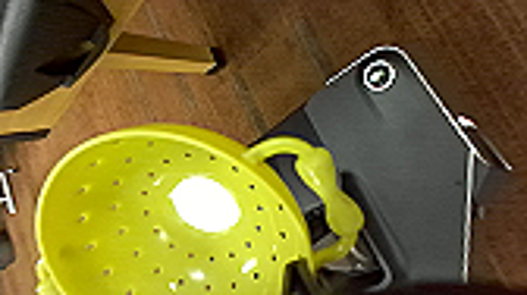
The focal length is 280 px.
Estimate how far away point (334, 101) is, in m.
0.594
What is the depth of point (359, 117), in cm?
56.5
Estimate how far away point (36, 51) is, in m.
0.295
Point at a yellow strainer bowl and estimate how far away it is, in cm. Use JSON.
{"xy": [167, 214], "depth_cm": 16.6}
